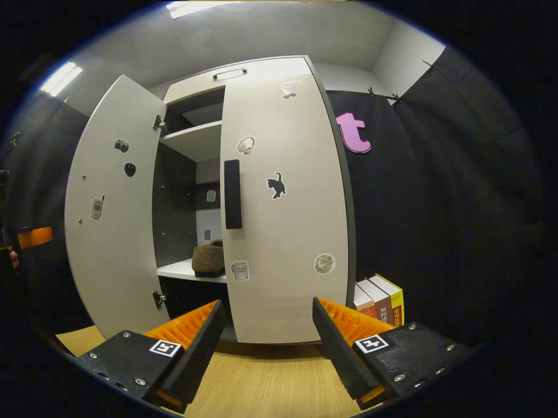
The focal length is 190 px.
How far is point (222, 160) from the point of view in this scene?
41.4cm

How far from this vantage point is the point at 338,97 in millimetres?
941

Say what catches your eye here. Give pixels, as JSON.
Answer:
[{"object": "wooden table", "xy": [264, 383]}, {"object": "shoe cabinet", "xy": [246, 72]}]

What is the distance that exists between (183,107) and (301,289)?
77.0 centimetres

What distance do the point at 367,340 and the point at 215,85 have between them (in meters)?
0.723

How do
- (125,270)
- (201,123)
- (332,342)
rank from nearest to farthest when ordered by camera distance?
(332,342), (125,270), (201,123)

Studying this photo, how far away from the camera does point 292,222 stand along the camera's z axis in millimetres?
383

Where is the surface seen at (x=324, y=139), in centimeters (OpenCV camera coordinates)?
(10.5, -17.9, 39.0)

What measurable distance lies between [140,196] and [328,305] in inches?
20.13

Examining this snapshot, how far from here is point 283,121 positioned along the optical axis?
40.6cm

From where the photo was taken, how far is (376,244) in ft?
2.599

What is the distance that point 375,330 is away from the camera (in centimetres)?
8.0

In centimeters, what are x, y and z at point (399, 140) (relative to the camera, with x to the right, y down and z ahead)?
(70.6, -44.9, 84.4)

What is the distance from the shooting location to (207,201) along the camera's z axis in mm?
738

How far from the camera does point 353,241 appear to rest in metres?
0.363

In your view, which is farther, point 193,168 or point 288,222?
point 193,168

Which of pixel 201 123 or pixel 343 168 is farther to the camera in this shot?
pixel 201 123

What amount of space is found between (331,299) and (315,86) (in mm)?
621
